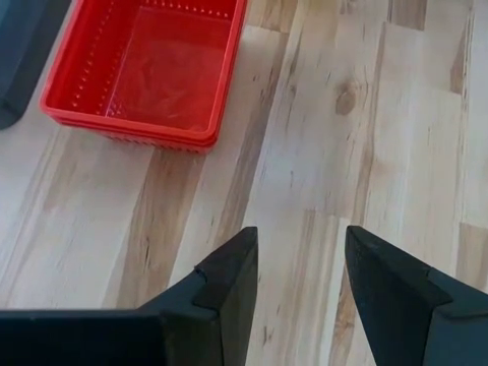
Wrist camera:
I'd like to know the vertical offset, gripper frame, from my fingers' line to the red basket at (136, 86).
1.5 in up.

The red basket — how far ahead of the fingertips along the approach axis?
Around 8.0 in.

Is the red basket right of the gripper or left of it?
Left.

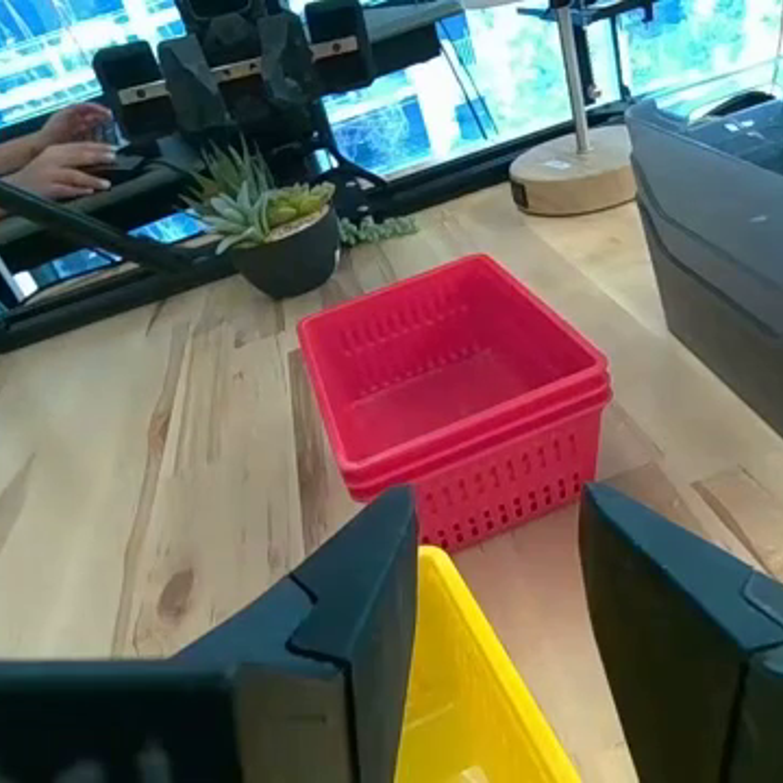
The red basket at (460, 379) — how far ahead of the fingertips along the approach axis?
Around 11.7 in.

